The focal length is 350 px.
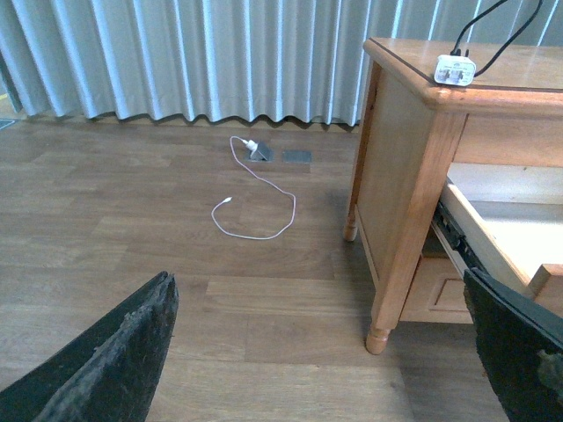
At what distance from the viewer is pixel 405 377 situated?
0.643m

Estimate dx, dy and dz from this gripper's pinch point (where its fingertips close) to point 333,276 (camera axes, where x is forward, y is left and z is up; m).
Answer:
(0.773, -0.122, -0.128)

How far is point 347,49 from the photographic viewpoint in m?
1.659

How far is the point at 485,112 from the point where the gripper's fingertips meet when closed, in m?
0.385

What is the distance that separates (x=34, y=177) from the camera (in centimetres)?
130.7

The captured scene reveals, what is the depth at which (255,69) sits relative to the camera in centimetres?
169.6

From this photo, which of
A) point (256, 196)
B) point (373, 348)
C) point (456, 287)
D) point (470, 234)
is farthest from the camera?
point (256, 196)

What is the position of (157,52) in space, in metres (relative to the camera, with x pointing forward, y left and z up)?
(1.616, 0.572, 0.761)

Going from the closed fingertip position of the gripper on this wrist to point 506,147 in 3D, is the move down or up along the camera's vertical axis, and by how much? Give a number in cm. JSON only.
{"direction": "up", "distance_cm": 10.5}

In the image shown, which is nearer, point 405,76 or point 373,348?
point 405,76

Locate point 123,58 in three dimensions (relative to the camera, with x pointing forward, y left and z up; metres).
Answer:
(1.630, 0.738, 0.740)

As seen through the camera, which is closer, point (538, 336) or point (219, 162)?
point (538, 336)

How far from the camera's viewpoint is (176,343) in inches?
27.68

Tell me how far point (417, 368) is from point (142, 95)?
1.696m

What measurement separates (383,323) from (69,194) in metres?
1.105

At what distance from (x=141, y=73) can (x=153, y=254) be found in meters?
1.130

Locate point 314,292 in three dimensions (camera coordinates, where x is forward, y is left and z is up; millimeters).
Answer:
(830, -78, -180)

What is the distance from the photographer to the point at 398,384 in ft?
2.073

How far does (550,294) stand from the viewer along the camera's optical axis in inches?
11.21

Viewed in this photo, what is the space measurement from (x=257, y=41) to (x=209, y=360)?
1441mm

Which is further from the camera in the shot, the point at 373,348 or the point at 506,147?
the point at 373,348

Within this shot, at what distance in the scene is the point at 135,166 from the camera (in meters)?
1.395

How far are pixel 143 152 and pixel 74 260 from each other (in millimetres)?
727

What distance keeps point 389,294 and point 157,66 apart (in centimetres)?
156.9

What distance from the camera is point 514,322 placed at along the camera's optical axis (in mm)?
78

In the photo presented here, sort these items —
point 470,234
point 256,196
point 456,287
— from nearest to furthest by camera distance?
point 470,234 < point 456,287 < point 256,196

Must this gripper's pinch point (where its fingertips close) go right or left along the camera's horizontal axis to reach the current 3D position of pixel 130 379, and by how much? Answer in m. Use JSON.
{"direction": "left", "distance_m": 0.042}
